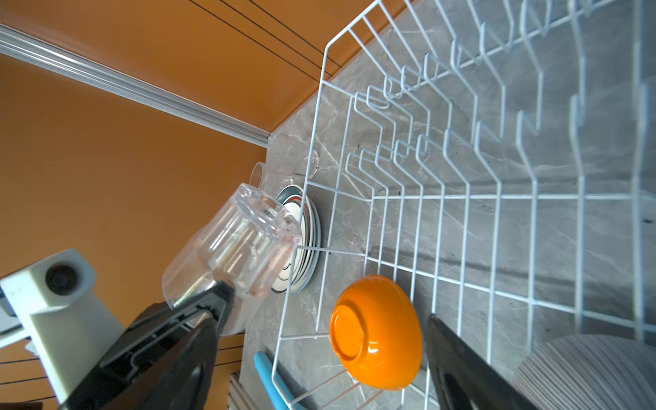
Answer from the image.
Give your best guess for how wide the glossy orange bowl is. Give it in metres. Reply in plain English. A grasp on the glossy orange bowl requires a jaw opening of about 0.094 metres.
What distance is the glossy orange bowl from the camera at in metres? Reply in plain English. From the viewpoint of this photo, the glossy orange bowl is 0.238 metres away.
